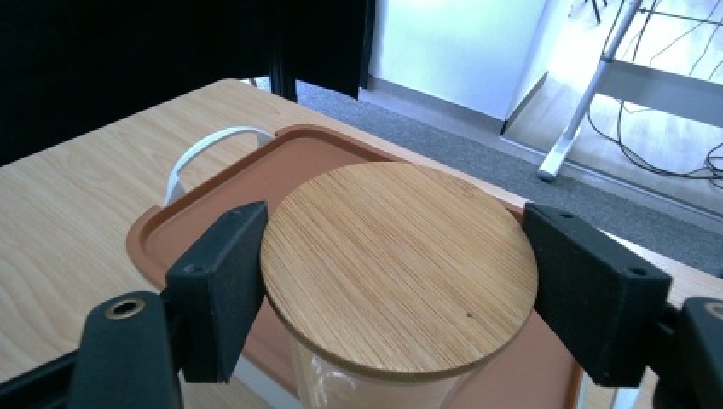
Operator: Mirror this picture across its horizontal midline: is the white handle now right or left of centre?
Robot: left
Operator: If a text caption were centered exactly between the round wooden lid and the white handle, on which side of the caption would the white handle be: left or right?
Robot: left
Operator: Does a band rising from the image's bottom edge touch the round wooden lid before it touches the white handle?
Robot: yes
